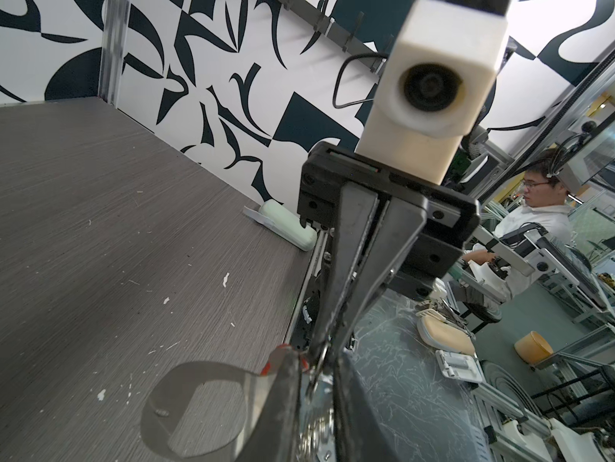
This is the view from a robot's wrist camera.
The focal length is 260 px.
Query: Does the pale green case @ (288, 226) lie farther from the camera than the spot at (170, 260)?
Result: Yes.
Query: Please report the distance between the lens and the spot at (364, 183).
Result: Roughly 5 in.
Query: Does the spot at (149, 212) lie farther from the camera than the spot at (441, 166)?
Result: Yes.
